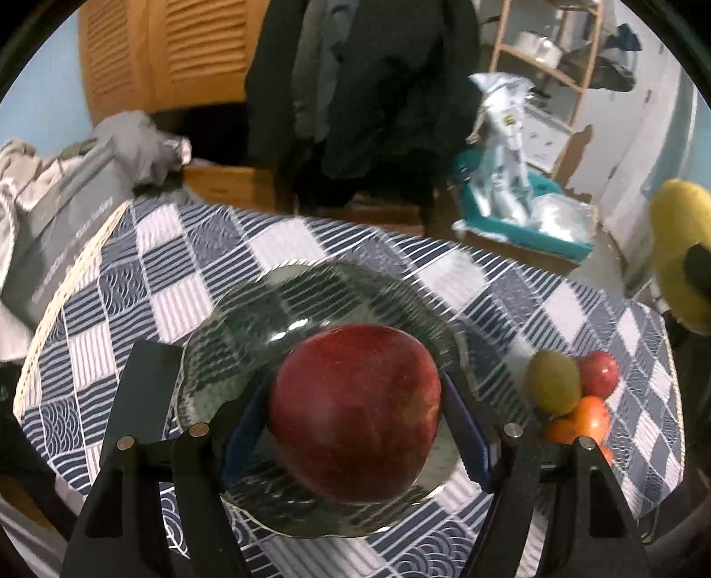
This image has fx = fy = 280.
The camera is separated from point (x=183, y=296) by 28.7 centimetres.
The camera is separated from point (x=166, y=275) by 29.5 centimetres.
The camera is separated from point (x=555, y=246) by 48.3 centimetres.
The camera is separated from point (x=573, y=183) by 131.2 centimetres.
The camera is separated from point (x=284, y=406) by 8.1 centimetres.
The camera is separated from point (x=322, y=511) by 17.3 centimetres.
